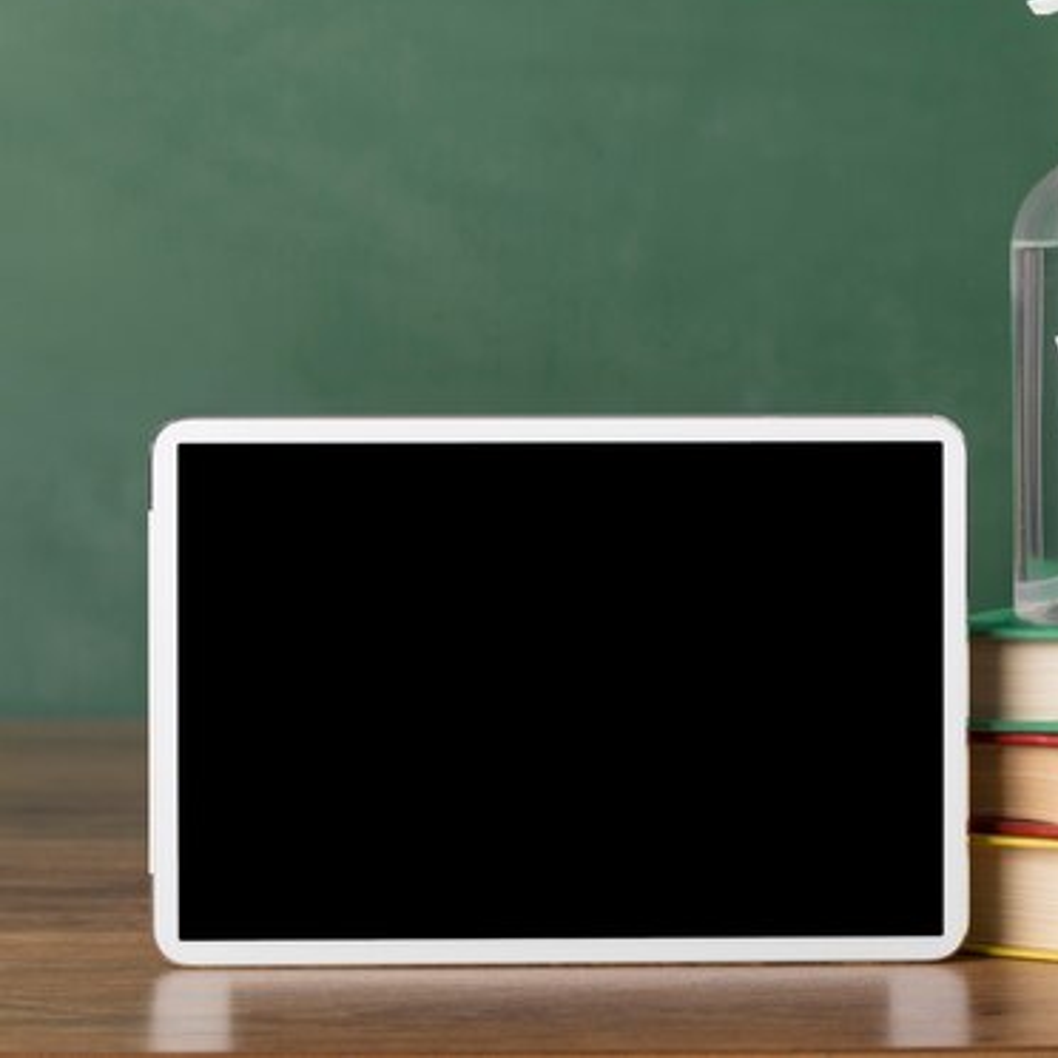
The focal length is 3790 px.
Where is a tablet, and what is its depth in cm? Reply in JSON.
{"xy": [558, 686], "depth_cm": 101.6}
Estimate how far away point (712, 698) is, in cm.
101.5
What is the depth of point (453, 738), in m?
1.013
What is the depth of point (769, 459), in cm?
102.2
